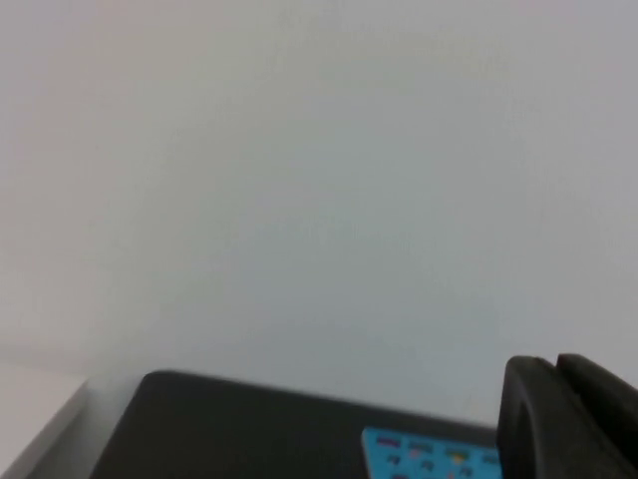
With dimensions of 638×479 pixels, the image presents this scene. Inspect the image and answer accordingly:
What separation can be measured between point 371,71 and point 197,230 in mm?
245

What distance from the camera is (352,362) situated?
0.715 meters

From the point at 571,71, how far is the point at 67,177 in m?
0.525

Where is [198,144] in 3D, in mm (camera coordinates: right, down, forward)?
(-125, -104, 622)

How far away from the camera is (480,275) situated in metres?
0.686

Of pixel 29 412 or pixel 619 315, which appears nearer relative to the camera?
pixel 29 412

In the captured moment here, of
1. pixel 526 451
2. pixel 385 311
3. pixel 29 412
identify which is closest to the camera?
pixel 526 451

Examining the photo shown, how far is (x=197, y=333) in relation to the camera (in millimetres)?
689

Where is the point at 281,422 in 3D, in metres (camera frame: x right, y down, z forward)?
(-0.043, 0.190, 0.652)

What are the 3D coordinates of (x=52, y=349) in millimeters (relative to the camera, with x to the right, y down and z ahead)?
(-299, 116, 679)

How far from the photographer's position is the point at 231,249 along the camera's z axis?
0.659 m

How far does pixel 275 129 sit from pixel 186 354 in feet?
0.910

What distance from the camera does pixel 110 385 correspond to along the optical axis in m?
0.697

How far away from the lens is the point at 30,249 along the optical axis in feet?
2.105

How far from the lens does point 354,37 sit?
603mm

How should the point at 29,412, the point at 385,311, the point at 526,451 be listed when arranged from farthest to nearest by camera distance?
1. the point at 385,311
2. the point at 29,412
3. the point at 526,451

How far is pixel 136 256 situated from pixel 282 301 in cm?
16.6

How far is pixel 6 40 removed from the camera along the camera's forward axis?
582mm

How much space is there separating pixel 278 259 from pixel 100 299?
0.199 meters

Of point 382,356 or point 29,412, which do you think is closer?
point 29,412

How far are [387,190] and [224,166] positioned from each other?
174 millimetres

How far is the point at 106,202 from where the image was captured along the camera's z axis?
0.633 metres

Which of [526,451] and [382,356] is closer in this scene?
[526,451]
